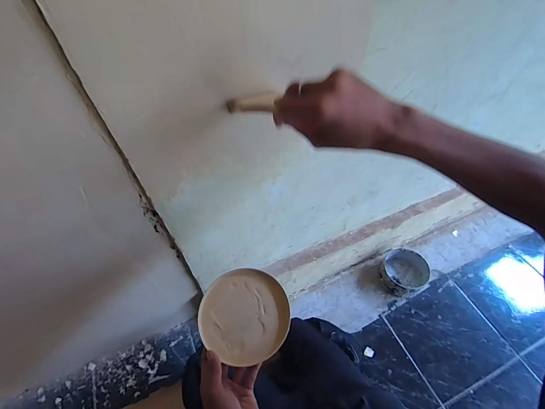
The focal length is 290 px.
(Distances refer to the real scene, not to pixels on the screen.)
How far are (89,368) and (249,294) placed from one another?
0.732 metres

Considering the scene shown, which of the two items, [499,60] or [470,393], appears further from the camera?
[470,393]

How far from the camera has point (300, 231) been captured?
31.91 inches

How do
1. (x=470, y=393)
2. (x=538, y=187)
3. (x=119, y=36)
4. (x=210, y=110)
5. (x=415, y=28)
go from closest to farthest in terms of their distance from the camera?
(x=538, y=187), (x=119, y=36), (x=210, y=110), (x=415, y=28), (x=470, y=393)

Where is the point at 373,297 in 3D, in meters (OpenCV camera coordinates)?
(0.343, 0.316, 0.991)

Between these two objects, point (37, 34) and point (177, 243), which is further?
point (177, 243)

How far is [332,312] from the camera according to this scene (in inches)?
38.02

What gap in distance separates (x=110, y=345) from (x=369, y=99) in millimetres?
1011

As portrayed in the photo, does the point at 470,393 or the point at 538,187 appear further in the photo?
the point at 470,393

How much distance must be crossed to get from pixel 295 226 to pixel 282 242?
0.065m

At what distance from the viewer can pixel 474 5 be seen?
0.479 m

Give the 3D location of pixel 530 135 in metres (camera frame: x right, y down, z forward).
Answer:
(0.926, -0.248, 1.041)

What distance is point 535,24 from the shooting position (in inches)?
22.36

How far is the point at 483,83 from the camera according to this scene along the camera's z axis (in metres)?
0.657

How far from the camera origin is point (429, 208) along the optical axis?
1.004 metres

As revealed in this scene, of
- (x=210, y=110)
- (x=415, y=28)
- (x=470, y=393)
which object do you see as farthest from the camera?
(x=470, y=393)

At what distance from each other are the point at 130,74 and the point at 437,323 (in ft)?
3.499

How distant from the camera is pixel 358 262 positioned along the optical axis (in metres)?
1.053

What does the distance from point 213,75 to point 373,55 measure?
0.269 metres

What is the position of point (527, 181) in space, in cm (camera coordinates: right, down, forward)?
(25.2, -2.2, 28.7)

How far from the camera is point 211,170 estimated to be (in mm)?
515

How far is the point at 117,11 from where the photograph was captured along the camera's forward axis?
0.299 meters

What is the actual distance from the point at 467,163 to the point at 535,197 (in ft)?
0.260
